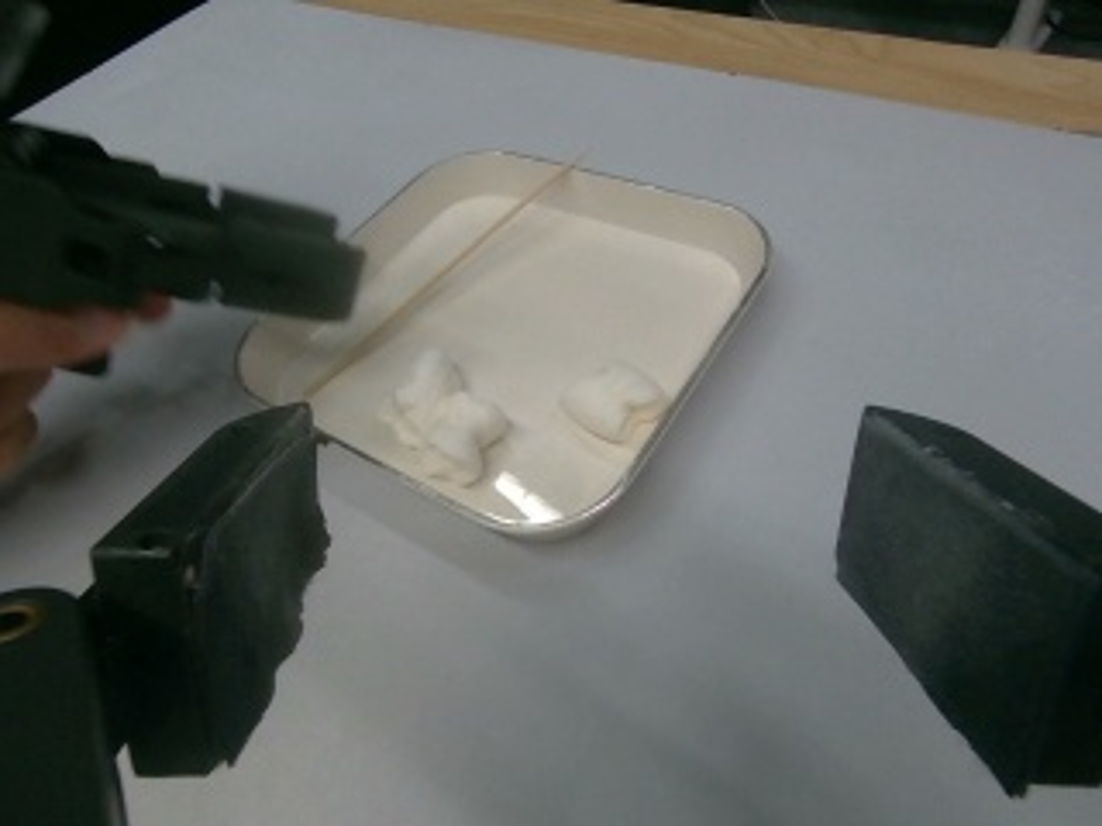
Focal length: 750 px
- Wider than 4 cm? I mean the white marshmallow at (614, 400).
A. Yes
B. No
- B
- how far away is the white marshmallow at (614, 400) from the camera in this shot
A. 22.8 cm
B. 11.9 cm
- A
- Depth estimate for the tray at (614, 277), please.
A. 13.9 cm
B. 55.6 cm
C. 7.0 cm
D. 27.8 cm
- D
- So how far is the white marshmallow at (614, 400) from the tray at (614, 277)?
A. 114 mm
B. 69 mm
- B
